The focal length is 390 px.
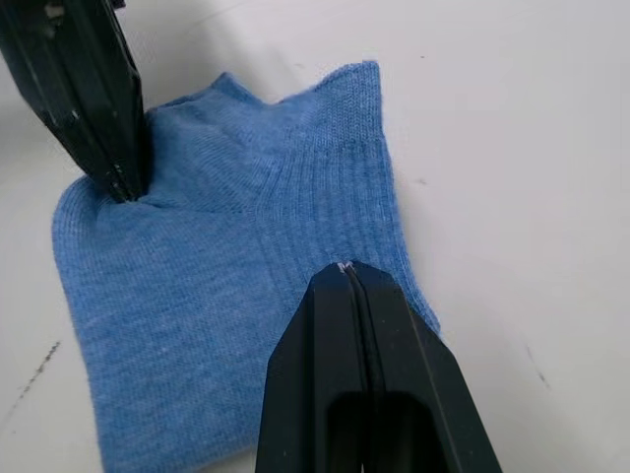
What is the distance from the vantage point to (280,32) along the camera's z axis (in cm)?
17.2

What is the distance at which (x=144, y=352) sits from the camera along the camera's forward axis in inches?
3.58

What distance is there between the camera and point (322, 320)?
6.8 centimetres

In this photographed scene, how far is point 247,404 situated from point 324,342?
0.03m

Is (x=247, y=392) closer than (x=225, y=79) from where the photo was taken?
Yes

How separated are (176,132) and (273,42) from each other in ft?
0.24

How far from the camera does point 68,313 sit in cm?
10.3

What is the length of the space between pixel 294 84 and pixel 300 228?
7.5cm

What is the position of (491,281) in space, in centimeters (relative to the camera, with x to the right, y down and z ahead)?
(4.9, 1.3, 10.6)

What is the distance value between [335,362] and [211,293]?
0.05 metres

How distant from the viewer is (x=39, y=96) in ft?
0.34

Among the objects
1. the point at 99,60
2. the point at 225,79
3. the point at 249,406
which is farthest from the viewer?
the point at 225,79

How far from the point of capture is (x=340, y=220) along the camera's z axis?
4.21 inches

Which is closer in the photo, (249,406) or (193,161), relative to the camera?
(249,406)

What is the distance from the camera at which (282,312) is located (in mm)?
96

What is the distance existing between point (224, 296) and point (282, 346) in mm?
35

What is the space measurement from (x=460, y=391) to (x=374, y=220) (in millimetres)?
53

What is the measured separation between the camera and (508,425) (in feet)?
0.29

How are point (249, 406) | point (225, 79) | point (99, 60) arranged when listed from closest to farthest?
point (249, 406) → point (99, 60) → point (225, 79)

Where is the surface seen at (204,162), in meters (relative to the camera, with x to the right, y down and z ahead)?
(-0.035, -0.022, 0.119)

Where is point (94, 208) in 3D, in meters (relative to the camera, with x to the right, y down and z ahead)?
(-0.066, -0.008, 0.115)

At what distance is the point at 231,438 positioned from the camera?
80 millimetres

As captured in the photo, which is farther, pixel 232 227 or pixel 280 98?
pixel 280 98
